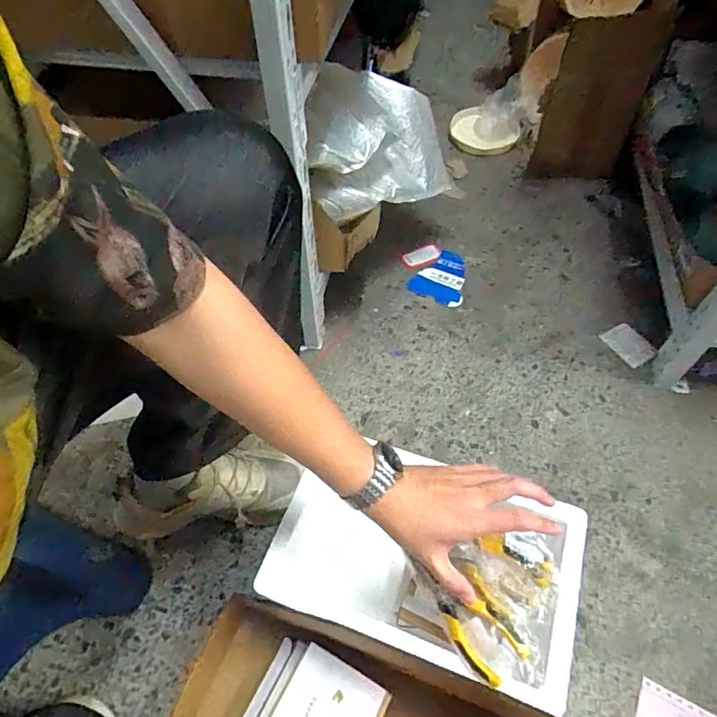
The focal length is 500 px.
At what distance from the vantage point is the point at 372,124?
0.836 metres

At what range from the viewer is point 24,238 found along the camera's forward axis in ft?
0.815

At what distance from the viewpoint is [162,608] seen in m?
0.675

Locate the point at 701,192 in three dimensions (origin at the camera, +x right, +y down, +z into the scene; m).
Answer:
(0.655, -0.318, 0.953)

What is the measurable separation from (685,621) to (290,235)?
0.715 metres

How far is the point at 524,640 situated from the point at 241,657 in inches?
14.05

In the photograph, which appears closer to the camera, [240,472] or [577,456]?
[240,472]

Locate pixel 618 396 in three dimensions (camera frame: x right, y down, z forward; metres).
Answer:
(0.447, 0.066, 0.857)

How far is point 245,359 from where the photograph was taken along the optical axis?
0.378m

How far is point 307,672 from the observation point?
0.547 metres

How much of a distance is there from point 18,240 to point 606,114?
130.7 cm

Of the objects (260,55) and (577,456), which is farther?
(577,456)

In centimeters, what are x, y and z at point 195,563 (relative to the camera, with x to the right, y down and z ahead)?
(-23.2, 29.0, 70.7)

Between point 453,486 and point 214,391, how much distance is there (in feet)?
0.798

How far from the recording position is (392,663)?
551 mm

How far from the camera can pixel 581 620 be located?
0.666 metres

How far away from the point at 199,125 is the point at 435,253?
68.4 cm

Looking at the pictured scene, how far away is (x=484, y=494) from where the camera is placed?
1.555ft

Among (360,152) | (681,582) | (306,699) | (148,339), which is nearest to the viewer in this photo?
(148,339)

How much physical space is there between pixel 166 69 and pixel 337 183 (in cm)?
33.2

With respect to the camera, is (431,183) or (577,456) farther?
(431,183)

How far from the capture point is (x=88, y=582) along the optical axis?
676 mm

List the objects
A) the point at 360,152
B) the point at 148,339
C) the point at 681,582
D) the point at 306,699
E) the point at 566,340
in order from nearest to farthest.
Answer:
the point at 148,339 < the point at 306,699 < the point at 681,582 < the point at 360,152 < the point at 566,340
